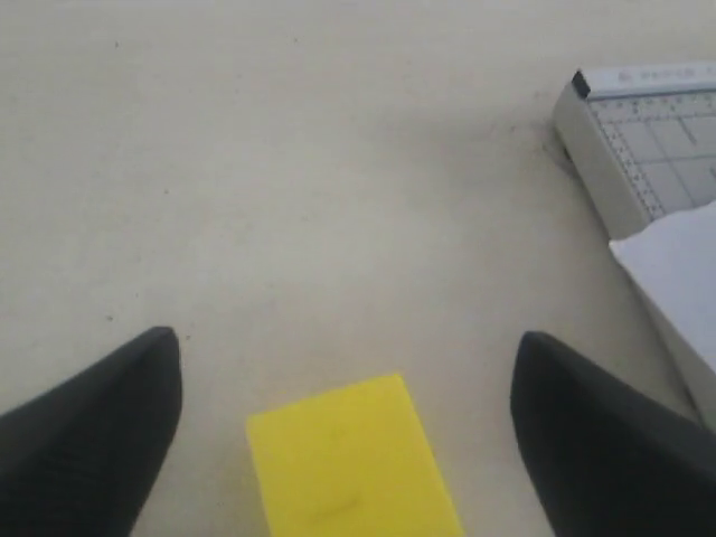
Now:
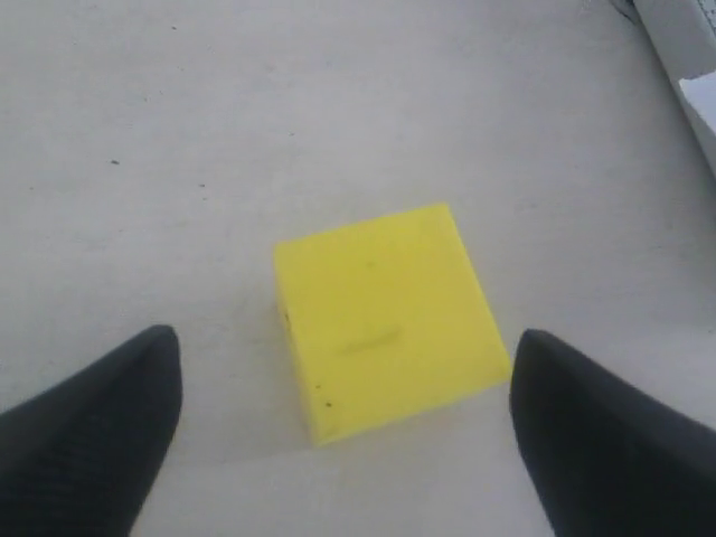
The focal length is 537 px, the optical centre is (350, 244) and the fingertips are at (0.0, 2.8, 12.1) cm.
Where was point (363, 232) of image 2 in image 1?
[327, 403]
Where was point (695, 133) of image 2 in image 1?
[632, 283]
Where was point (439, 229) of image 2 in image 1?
[394, 400]
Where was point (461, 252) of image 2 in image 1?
[414, 422]
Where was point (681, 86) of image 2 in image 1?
[612, 247]
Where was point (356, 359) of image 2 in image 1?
[320, 529]
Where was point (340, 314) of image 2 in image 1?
[307, 484]
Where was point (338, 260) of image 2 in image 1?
[305, 431]
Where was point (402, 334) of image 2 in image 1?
[362, 502]
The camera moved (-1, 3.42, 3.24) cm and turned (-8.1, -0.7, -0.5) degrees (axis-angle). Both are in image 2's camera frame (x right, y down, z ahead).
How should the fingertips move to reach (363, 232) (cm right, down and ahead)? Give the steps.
Same point in image 1: (327, 403)
Lens distortion: small
Without the rotation = (327, 403) rotated by (8.1, 0.7, 0.5) degrees = (333, 323)
Disparity in y = 323 - 232 = 91 px
Pixels from centre = 323 - 244 = 79 px
Depth = (focal length × move down - pixels from centre × move ahead) / disparity = (537 × 3.42 - 79 × 3.24) / 91 = (1836.54 - 255.96) / 91 = 1580.58 / 91 = 17.4 cm
Right of the camera = (x - centre x) × depth / focal length = (363 - 350) × 17.4 / 537 = 0.4 cm
Down from the camera = (y - centre y) × depth / focal length = (232 - 244) × 17.4 / 537 = -0.4 cm
From the fingertips = (right, down, depth) - fingertips = (0.4, -0.4, 17.4) - (0.0, 2.8, 12.1) = (0.4, -3.2, 5.3) cm
Between the fingers? no
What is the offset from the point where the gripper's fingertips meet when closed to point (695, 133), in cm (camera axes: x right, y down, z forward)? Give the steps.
Same point in image 1: (632, 283)
Lens distortion: small
Without the rotation = (632, 283) rotated by (8.1, 0.7, 0.5) degrees = (640, 209)
Disparity in y = 209 - 133 = 76 px
Pixels from centre = 209 - 244 = -35 px
Depth = (focal length × move down - pixels from centre × move ahead) / disparity = (537 × 3.42 - (-35) × 3.24) / 76 = (1836.54 - (-113.4)) / 76 = 1949.94 / 76 = 25.7 cm
Right of the camera ≈ 16.3 cm
Down from the camera ≈ -5.2 cm
From the fingertips = (right, down, depth) - fingertips = (16.3, -5.2, 25.7) - (0.0, 2.8, 12.1) = (16.3, -8.0, 13.6) cm
Between the fingers? no
